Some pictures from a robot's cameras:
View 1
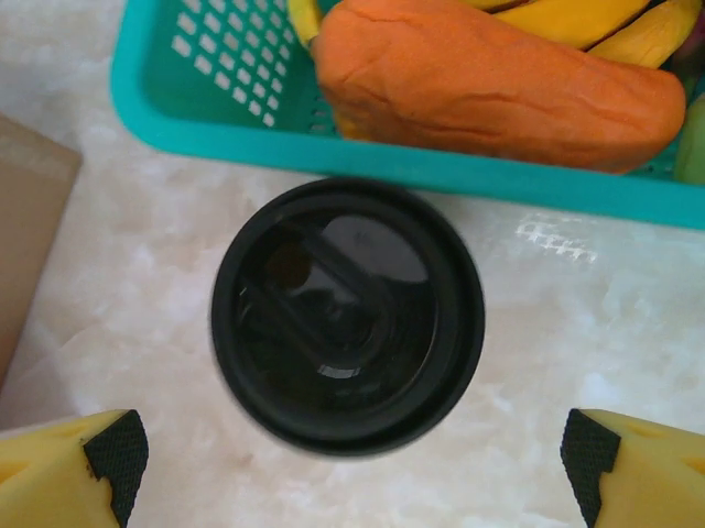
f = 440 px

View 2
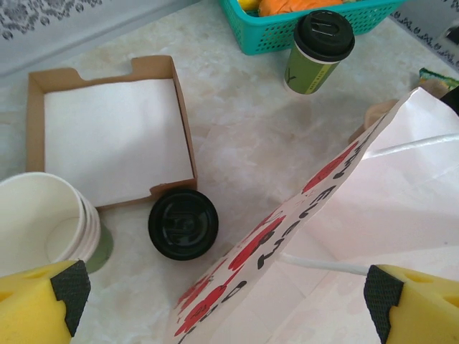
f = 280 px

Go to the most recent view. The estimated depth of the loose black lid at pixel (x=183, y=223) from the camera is 37cm.
